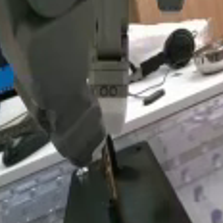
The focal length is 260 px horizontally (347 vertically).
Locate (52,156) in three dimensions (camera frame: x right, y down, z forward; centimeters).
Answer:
(-11.8, 6.9, 57.5)

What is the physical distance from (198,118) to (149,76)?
0.676 meters

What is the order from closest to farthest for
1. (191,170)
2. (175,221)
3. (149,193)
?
(175,221)
(149,193)
(191,170)

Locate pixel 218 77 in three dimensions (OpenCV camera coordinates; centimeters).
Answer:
(26.0, -6.1, 61.3)

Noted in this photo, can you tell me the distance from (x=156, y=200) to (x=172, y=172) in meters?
0.043

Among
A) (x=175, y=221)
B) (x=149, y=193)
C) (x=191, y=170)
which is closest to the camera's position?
(x=175, y=221)

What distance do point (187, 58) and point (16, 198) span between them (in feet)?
2.340

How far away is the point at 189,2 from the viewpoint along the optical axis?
2.395 meters

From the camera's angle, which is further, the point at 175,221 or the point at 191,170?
the point at 191,170

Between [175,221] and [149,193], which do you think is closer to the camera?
[175,221]

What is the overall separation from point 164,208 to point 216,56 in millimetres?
572

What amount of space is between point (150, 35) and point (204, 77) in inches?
13.54

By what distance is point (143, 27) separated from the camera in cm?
97.1

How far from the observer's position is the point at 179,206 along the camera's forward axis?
5.53 inches

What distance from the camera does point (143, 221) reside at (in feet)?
0.466

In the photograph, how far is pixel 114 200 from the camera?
5.39 inches

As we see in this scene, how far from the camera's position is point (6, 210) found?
0.243m

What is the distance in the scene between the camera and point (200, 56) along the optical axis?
66.9 centimetres

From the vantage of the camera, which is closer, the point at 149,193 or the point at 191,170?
the point at 149,193

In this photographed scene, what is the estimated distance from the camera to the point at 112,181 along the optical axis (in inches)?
5.38

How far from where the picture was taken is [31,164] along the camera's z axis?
0.574m

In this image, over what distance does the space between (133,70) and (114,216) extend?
2.888ft

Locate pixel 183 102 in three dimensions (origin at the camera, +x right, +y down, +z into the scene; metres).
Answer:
(0.162, -0.014, 0.578)
